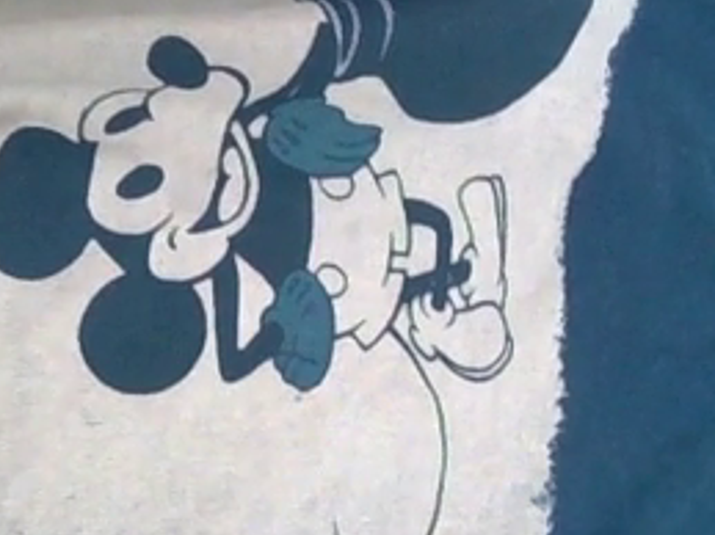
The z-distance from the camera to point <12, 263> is 189 mm.
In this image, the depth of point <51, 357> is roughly 194 mm.
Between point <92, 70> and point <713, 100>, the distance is 198 mm.
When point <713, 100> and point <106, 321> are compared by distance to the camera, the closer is point <106, 321>.
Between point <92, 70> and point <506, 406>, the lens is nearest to point <92, 70>.
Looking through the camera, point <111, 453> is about 201 mm away.
